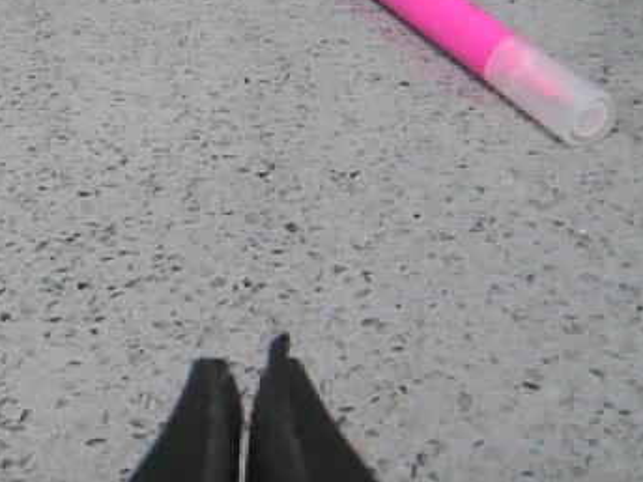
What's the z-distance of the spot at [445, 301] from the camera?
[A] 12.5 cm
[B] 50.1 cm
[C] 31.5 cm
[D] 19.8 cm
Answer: [D]
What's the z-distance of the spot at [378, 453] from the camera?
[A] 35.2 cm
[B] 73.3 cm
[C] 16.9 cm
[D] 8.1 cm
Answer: [C]
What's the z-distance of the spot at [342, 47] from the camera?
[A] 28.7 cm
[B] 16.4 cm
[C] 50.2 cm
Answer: [A]
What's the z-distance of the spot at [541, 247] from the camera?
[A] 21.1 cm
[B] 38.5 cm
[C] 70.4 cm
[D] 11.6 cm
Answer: [A]
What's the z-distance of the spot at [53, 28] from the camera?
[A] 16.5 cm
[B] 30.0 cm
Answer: [B]
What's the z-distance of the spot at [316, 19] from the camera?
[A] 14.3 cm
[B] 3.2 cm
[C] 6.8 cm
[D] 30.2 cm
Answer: [D]
